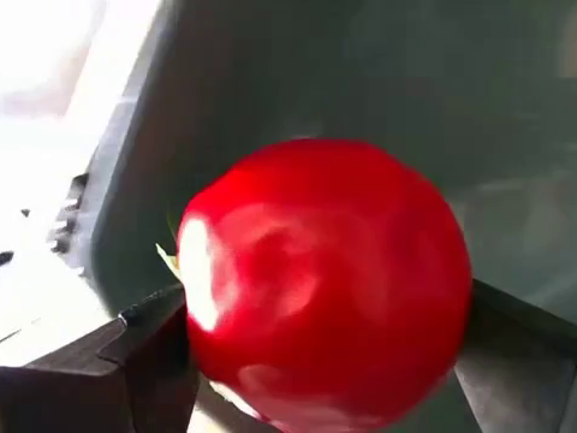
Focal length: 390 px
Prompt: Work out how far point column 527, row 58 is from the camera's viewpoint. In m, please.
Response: 0.108 metres

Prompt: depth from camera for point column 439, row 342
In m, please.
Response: 0.073 metres

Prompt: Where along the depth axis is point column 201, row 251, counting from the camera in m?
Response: 0.076 metres

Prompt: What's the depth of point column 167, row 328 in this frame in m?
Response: 0.071 metres

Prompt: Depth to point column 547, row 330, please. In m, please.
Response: 0.068 metres

